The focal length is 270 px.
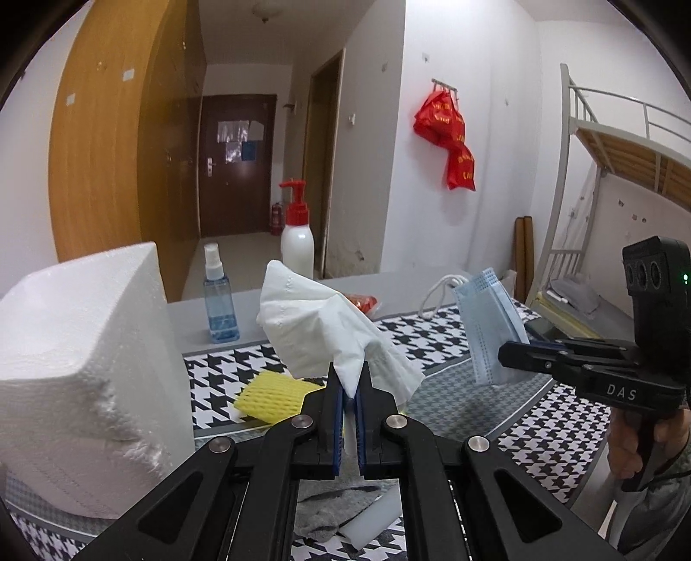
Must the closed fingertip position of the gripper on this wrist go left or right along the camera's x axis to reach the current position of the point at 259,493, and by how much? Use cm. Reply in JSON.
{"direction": "left", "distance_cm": 2.1}

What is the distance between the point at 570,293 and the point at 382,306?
1467mm

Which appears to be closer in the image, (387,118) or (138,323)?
(138,323)

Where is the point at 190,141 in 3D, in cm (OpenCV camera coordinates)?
(-174.6, -175.9, 218.7)

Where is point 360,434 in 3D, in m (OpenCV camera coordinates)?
(0.004, 0.043, 0.078)

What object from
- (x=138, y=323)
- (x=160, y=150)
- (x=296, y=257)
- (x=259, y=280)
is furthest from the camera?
(x=259, y=280)

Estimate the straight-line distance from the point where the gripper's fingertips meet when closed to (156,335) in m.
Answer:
0.148

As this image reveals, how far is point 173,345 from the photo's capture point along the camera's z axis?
0.699 feet

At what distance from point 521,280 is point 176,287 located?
9.404 feet

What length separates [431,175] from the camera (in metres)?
1.354

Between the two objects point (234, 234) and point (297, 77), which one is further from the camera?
point (234, 234)

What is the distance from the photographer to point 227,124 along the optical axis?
8.871 feet

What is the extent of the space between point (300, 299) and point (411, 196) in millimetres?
1416

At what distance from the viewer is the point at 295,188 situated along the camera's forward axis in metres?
0.278

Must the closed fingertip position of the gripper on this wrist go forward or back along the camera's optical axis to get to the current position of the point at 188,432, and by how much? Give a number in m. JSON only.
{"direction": "forward", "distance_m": 0.047}

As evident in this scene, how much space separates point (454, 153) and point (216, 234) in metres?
3.233

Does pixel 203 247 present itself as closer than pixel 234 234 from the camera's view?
Yes

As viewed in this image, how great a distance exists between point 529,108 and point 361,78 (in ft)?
4.698

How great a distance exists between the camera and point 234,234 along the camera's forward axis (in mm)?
3462

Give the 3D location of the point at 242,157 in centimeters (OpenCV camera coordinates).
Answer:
(-142.9, -192.9, 302.2)

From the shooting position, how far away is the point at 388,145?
1238 mm

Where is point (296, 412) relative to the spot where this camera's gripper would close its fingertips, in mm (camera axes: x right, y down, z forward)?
(-46, 66, 90)

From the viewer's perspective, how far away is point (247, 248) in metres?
2.984

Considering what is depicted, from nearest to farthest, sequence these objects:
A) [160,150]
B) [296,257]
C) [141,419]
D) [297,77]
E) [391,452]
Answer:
[391,452] → [141,419] → [296,257] → [160,150] → [297,77]

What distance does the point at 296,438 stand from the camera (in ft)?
0.238

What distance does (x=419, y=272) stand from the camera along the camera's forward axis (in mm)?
602

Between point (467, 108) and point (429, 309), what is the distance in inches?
61.16
